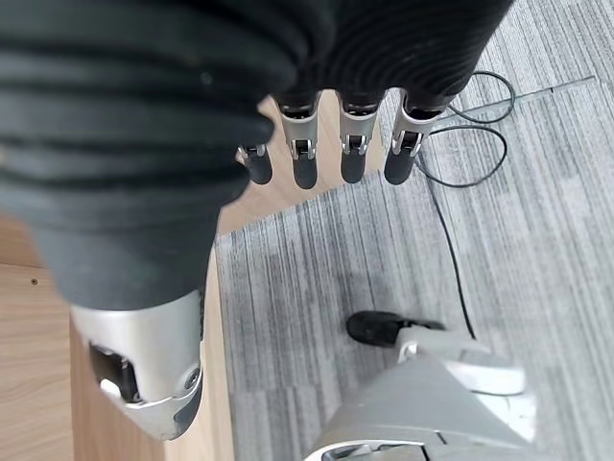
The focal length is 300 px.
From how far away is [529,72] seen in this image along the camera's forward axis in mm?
574

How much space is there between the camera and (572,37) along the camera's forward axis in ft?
1.84

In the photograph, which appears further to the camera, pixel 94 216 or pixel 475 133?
pixel 475 133

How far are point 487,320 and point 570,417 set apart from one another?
0.604 feet

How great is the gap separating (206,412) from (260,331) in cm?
17.7

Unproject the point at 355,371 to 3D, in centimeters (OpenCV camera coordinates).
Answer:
(12.2, 24.0, 58.1)

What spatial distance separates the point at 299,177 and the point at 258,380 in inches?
21.62

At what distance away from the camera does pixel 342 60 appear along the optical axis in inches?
2.72

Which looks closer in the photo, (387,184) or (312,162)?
(312,162)

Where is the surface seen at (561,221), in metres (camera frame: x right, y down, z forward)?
(0.466, -0.041, 0.524)

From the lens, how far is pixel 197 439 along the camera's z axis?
582mm

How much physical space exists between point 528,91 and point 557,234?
0.27m

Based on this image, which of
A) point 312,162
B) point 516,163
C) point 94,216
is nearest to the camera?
point 94,216

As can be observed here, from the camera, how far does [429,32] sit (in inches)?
2.48

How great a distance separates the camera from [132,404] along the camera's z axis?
81 millimetres

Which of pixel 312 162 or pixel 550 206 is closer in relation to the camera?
pixel 312 162

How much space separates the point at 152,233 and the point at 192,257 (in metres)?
0.01

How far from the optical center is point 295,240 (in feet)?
2.15

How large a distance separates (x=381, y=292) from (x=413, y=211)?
17.0cm

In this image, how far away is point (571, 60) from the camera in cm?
55.6

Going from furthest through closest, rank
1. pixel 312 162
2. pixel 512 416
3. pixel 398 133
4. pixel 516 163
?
pixel 516 163
pixel 512 416
pixel 312 162
pixel 398 133

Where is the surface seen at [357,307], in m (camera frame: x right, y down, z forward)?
(0.130, 0.123, 0.598)

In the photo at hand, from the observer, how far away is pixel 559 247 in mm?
518
